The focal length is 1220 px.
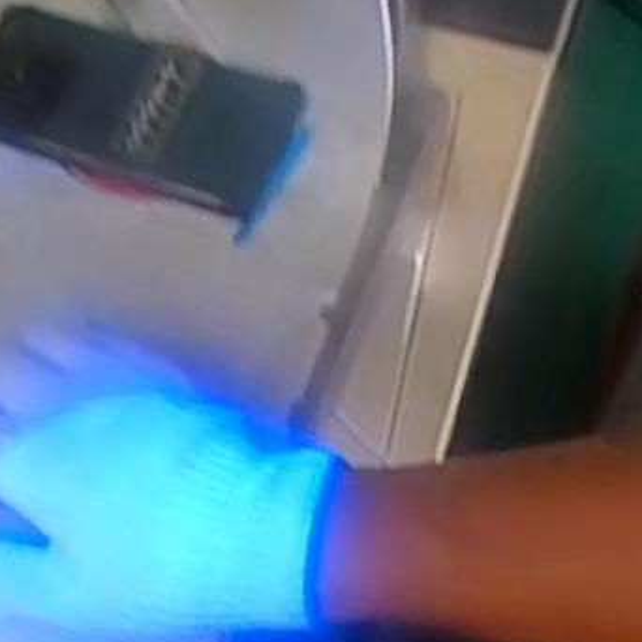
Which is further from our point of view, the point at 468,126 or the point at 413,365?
the point at 413,365

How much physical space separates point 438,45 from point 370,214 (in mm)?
96

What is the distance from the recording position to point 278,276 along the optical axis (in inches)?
22.46

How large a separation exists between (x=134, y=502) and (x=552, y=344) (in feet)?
1.852

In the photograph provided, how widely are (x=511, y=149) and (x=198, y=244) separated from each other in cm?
20.1

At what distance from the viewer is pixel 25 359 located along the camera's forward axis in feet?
1.534

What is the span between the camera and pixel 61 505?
17.30 inches

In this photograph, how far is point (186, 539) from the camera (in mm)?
438

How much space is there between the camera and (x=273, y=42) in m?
0.594

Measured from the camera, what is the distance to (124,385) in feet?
1.491

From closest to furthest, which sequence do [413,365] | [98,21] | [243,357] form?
[243,357] < [98,21] < [413,365]

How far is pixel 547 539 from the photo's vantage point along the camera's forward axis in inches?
17.13

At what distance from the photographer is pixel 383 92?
0.599 metres

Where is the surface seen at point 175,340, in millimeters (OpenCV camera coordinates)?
(-66, 9, 553)

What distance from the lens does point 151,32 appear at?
0.621 m

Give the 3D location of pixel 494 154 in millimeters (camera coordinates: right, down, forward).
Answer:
(95, -91, 677)

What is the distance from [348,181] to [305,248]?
1.74 inches

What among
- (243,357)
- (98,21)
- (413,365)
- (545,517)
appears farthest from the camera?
(413,365)

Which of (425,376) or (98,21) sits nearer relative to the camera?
(98,21)

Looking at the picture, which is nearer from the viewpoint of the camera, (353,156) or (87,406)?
(87,406)

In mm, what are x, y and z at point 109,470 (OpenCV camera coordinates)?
(-77, 54, 442)

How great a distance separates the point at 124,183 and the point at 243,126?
0.064 meters

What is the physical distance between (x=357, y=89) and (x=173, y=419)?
0.222 metres
